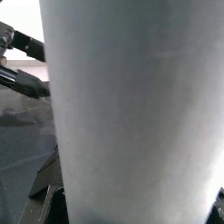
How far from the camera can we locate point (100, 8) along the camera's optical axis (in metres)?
0.036

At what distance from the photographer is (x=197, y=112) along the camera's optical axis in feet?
0.142

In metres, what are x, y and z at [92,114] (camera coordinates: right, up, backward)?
(-0.005, -0.001, -0.046)

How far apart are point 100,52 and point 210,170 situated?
0.142 feet

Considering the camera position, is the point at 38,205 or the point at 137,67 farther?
the point at 38,205

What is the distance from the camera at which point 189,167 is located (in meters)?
0.050

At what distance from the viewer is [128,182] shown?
0.051 meters

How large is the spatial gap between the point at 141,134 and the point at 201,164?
19 mm

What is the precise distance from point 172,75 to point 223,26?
0.042 ft

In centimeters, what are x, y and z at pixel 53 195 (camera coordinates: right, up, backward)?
(-1.9, -2.8, -6.1)

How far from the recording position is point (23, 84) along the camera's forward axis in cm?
24.1

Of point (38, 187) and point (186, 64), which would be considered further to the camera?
point (38, 187)

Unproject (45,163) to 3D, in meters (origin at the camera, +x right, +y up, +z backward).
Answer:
(-0.028, -0.022, -0.078)

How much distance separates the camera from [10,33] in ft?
0.714

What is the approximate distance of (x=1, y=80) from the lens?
221 millimetres

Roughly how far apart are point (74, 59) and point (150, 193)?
1.58 inches

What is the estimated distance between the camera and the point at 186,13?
35 mm

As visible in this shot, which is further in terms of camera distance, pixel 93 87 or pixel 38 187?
pixel 38 187

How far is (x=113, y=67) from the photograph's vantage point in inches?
1.58

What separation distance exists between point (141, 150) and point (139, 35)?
0.085ft
